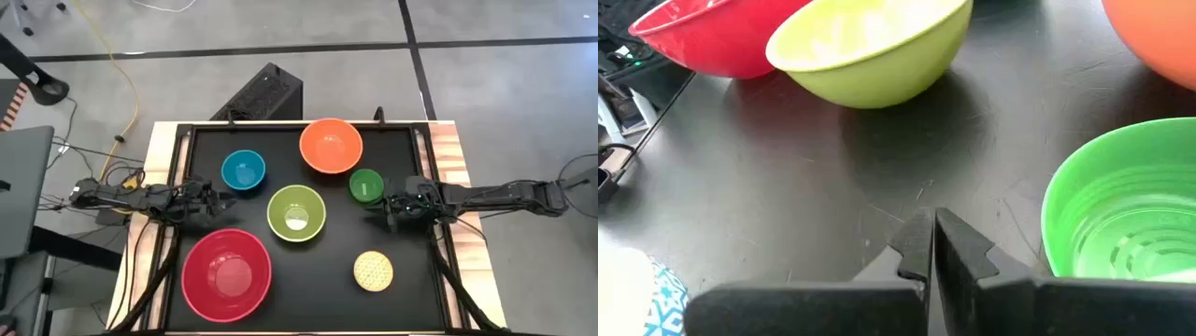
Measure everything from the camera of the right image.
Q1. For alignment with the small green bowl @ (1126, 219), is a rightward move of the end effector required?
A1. yes

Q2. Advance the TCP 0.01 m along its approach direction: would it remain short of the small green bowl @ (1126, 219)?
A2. yes

